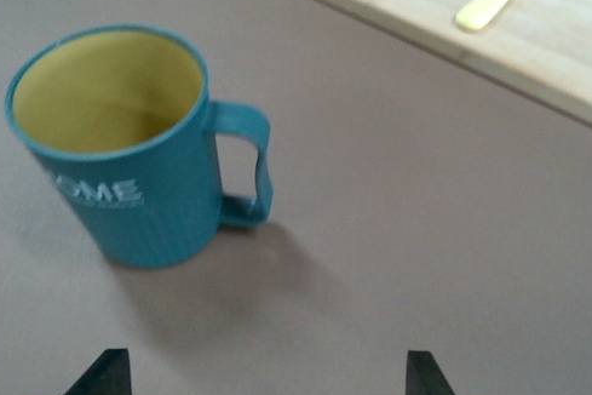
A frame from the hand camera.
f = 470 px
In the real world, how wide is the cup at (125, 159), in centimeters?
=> 7.7 cm
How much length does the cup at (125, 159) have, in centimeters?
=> 11.7 cm
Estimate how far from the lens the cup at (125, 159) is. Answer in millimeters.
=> 177 mm
